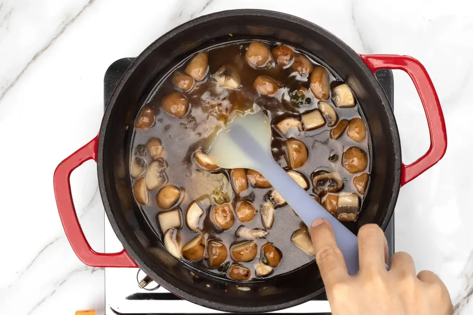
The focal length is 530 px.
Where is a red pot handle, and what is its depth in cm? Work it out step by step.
Pixel: (426, 104)
Endpoints: (400, 55), (434, 163)
Apparent span = sqrt((434 - 400)**2 + (163 - 55)**2) = 113 px
Actual span ~ 9.1 cm
Distance from the camera = focal length * actual span / apparent span = 530 * 9.1 / 113 = 42.7 cm
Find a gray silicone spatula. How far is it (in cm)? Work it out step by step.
Pixel: (260, 159)
Endpoints: (226, 127), (358, 266)
Apparent span = sqrt((358 - 226)**2 + (266 - 127)**2) = 192 px
Actual span ~ 16.6 cm
Distance from the camera = focal length * actual span / apparent span = 530 * 16.6 / 192 = 45.8 cm
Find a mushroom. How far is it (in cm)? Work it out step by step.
Pixel: (320, 82)
Endpoints: (318, 65), (322, 99)
Apparent span = sqrt((322 - 318)**2 + (99 - 65)**2) = 34 px
Actual span ~ 3.0 cm
Distance from the camera = focal length * actual span / apparent span = 530 * 3.0 / 34 = 46.8 cm
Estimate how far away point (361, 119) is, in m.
0.479
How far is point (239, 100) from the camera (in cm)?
47.2
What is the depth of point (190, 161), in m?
0.473
